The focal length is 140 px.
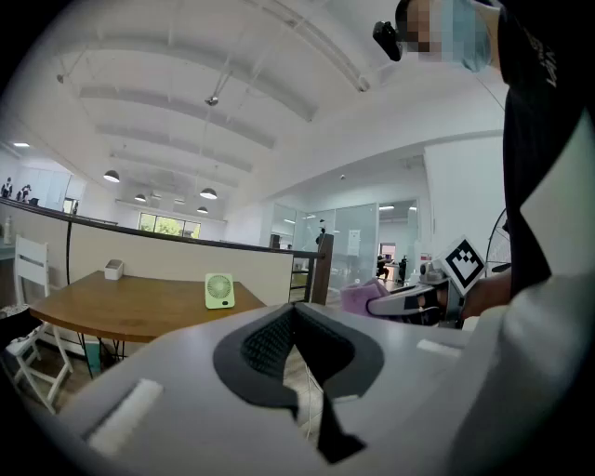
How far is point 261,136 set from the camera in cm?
333.6

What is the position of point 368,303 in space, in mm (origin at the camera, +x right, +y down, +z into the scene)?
(119, 110, 198)

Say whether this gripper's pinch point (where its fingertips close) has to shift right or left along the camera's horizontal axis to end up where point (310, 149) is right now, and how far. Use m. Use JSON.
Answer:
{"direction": "right", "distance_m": 0.296}

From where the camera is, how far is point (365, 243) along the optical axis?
132.47 inches

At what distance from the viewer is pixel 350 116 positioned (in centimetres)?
174.7

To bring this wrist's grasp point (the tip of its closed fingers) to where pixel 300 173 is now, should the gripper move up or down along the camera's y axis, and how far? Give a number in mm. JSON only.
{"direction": "up", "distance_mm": 1229}

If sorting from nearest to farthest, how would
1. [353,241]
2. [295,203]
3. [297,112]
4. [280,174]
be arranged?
[297,112]
[280,174]
[353,241]
[295,203]

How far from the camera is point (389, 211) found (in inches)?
130.37

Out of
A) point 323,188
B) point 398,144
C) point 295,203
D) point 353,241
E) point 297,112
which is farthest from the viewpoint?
point 295,203

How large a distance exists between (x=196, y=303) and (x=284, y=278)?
865 mm

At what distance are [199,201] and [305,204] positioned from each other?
464.5 cm

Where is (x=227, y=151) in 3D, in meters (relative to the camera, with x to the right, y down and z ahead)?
(-2.111, -2.651, 3.747)

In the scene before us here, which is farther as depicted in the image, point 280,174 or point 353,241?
point 353,241

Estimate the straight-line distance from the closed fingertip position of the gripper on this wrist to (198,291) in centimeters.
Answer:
83.5

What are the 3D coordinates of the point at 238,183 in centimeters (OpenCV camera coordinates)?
(-237.5, -219.5, 547.5)

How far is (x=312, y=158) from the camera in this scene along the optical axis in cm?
230.5

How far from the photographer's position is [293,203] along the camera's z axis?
16.003ft

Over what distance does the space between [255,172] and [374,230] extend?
407.1cm

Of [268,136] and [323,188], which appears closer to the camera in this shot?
[268,136]

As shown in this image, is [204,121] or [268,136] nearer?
[204,121]

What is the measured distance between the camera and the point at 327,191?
4.376m

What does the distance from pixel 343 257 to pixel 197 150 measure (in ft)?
17.933

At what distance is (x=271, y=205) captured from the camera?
424.9cm

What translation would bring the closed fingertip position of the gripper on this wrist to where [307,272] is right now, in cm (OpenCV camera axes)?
(14.1, 39.7, 153.4)

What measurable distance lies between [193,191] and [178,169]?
1408 millimetres

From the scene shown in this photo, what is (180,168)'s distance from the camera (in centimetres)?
394.9

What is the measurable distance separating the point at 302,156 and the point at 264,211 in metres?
2.069
